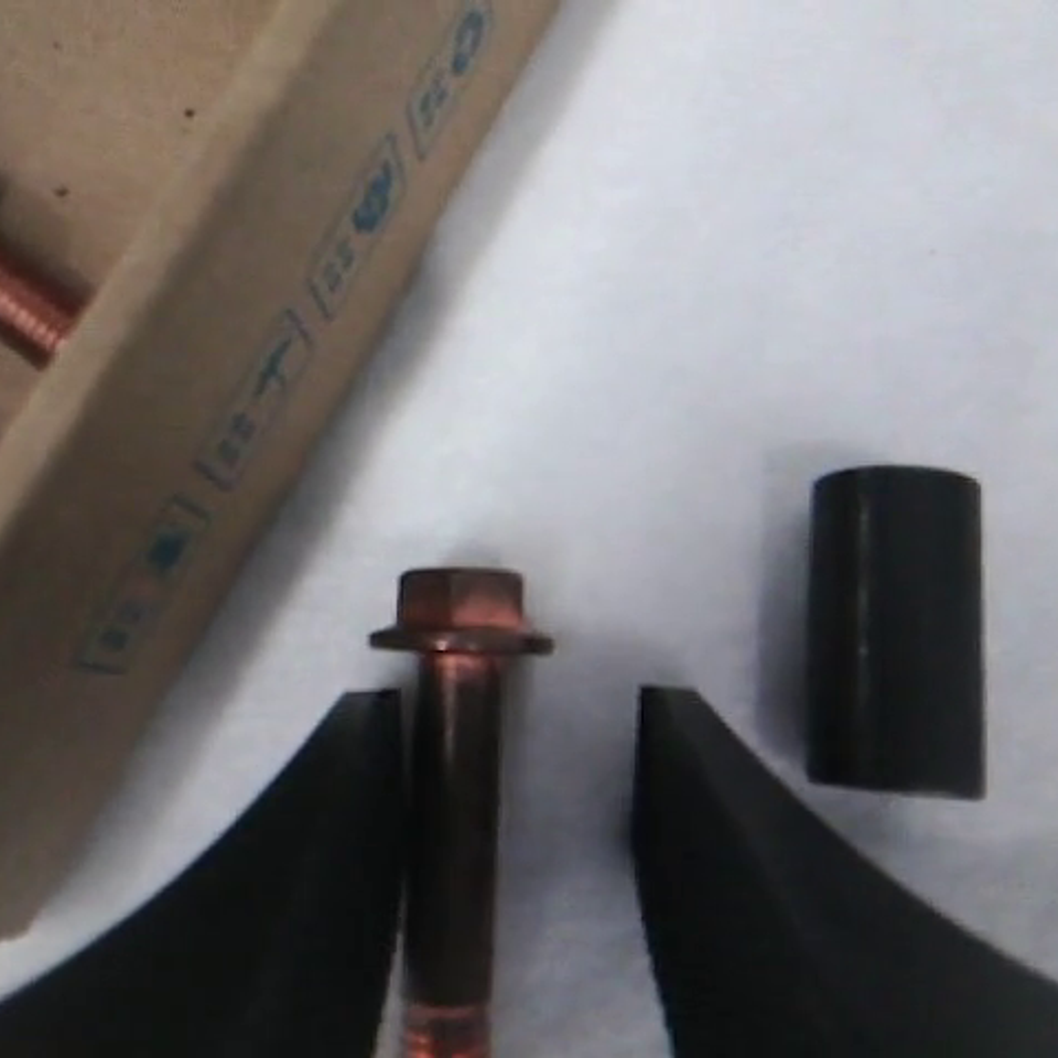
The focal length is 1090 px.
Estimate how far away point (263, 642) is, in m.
0.14
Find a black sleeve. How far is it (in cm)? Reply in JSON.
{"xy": [895, 629], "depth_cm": 11.6}
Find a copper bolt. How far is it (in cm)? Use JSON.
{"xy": [457, 772], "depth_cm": 11.4}
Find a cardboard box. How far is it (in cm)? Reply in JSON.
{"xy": [177, 488], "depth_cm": 10.8}
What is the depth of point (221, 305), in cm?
9.7
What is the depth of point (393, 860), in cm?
10.5
